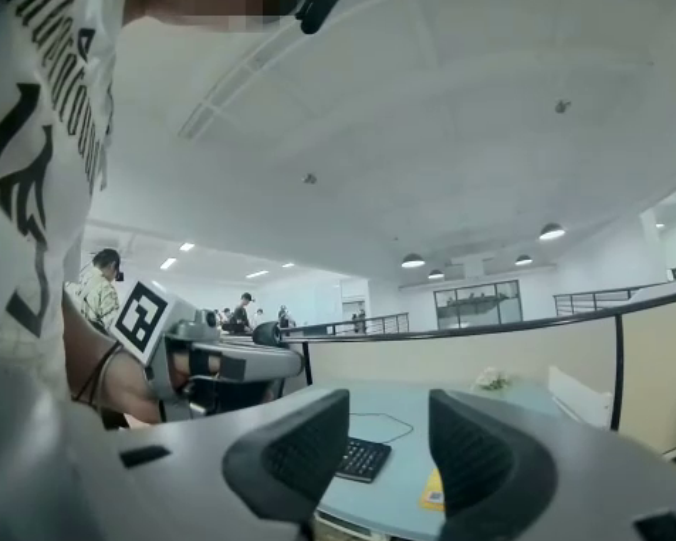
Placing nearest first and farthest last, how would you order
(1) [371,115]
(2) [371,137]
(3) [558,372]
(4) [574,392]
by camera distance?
(4) [574,392], (3) [558,372], (1) [371,115], (2) [371,137]

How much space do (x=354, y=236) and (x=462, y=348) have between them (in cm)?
413.5

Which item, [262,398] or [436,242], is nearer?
[262,398]

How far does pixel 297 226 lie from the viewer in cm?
385.1

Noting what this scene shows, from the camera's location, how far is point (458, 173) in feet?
10.813

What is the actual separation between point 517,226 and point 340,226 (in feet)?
15.692

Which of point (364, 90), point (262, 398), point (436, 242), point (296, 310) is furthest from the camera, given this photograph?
point (296, 310)

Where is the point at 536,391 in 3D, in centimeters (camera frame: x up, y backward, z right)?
(-48.8, -54.1, 76.6)

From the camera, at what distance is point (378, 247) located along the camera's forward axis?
18.114 feet

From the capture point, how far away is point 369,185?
3.723m

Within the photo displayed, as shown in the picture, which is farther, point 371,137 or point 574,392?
point 371,137

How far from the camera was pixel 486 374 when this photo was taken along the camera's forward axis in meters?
0.717

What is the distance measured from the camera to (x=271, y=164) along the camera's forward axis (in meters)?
3.219

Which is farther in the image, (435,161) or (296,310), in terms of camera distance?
(296,310)

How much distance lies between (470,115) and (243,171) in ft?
10.734

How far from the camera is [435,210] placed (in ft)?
14.323

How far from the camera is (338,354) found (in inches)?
50.54

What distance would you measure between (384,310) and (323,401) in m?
6.515

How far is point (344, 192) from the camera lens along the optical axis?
391.1cm

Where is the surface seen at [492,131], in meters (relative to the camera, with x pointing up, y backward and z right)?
(2.160, -2.350, 2.167)

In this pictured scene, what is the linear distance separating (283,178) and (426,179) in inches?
97.72

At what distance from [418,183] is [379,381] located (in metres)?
3.614

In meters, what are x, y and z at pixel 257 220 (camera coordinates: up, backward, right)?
(0.771, -3.327, -1.262)
